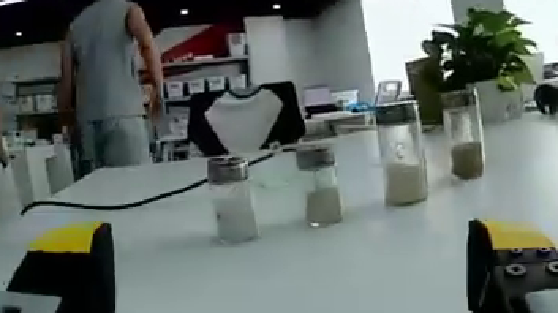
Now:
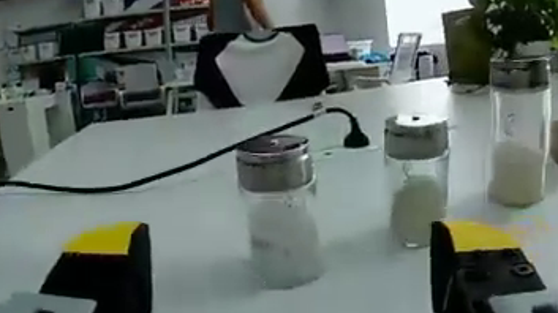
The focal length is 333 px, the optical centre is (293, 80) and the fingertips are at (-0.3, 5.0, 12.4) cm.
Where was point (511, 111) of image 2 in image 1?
[400, 140]
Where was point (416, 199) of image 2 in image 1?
[323, 199]
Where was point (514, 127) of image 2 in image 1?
[404, 151]
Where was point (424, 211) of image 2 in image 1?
[329, 206]
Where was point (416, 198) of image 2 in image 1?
[323, 199]
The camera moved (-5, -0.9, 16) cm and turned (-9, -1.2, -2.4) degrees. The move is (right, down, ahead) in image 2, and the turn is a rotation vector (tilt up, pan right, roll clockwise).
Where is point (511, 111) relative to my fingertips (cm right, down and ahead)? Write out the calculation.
In image 1: (400, 140)
Lens distortion: too large to triangulate
Estimated depth ≈ 21.6 cm
Right of the camera ≈ 16.8 cm
Down from the camera ≈ 2.4 cm
Offset = (right, down, depth) - fingertips = (16.8, 2.4, 21.6) - (-0.3, 5.0, 12.4) = (17.1, -2.6, 9.2) cm
Would the fingertips close on that exact spot? no
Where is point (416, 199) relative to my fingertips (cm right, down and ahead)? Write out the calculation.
In image 1: (323, 199)
Lens distortion: too large to triangulate
Estimated depth ≈ 19.8 cm
Right of the camera ≈ 8.1 cm
Down from the camera ≈ 7.9 cm
Offset = (right, down, depth) - fingertips = (8.1, 7.9, 19.8) - (-0.3, 5.0, 12.4) = (8.4, 2.9, 7.4) cm
Would the fingertips close on that exact spot? no
